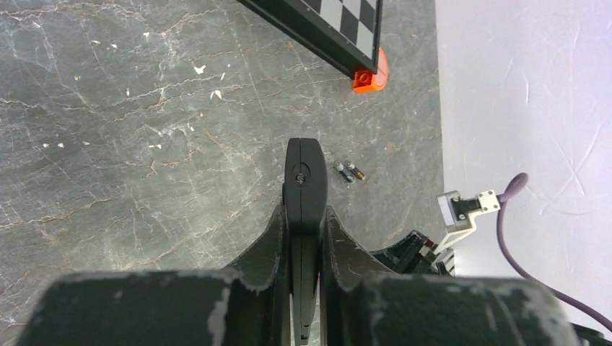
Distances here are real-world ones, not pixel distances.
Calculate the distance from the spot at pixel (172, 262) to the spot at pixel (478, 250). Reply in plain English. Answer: The straight-line distance between the spot at pixel (172, 262) and the spot at pixel (478, 250) is 28.1 in.
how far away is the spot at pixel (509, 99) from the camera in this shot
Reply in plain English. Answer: The distance from the camera to the spot at pixel (509, 99) is 25.7 in.
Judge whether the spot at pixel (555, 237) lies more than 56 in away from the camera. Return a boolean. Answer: false
